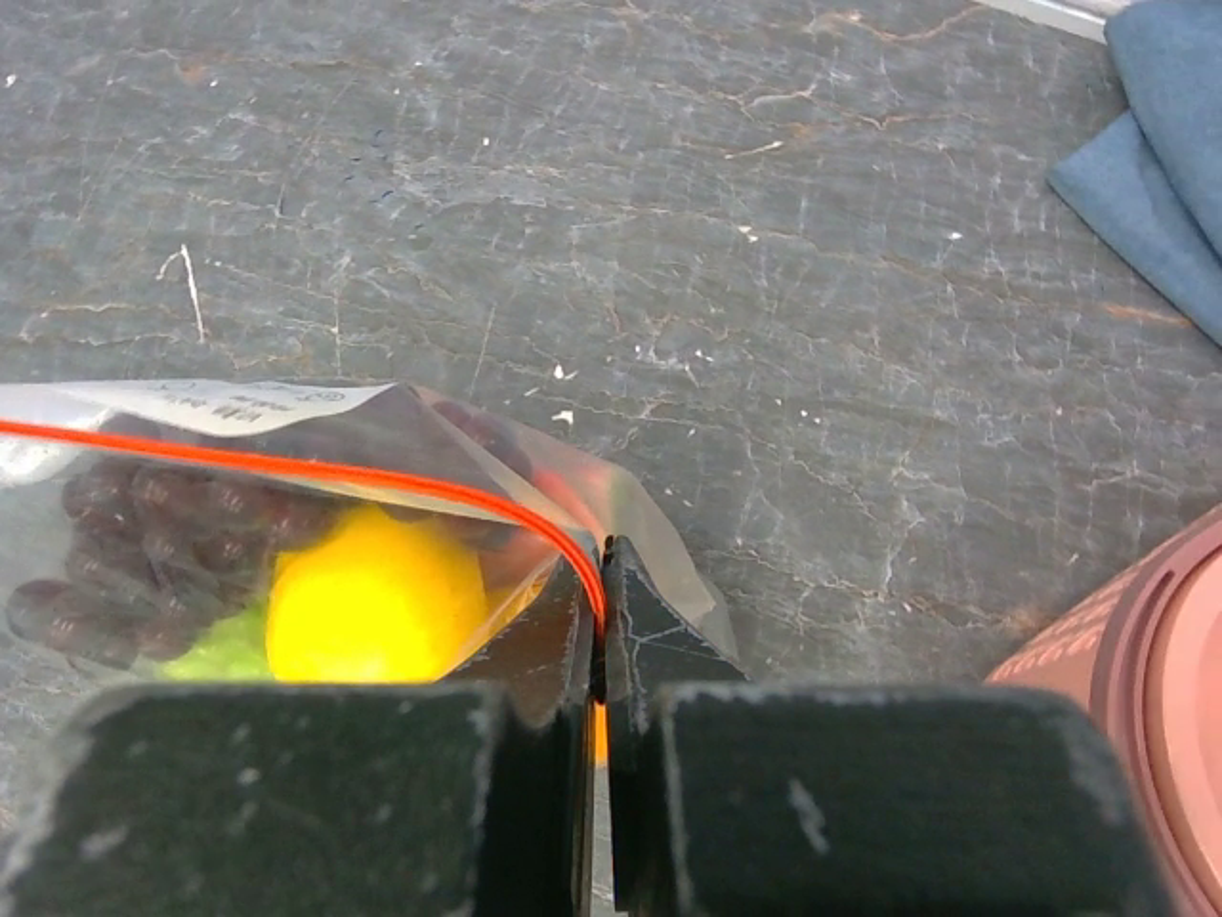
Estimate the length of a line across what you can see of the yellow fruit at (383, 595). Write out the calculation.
Actual size ≈ 6.3 cm
Edge pixels: (271, 592), (485, 598)
Size in pixels = √((485 − 271)² + (598 − 592)²) = 214 px
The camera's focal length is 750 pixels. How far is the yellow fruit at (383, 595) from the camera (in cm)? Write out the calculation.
Distance = focal length × actual size ÷ size in pixels = 750 × 6.3 ÷ 214 = 22.1 cm
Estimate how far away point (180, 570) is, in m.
0.222
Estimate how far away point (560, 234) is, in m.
0.411
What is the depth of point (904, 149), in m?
0.411
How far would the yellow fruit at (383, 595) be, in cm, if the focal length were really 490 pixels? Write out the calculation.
Distance = focal length × actual size ÷ size in pixels = 490 × 6.3 ÷ 214 = 14.4 cm
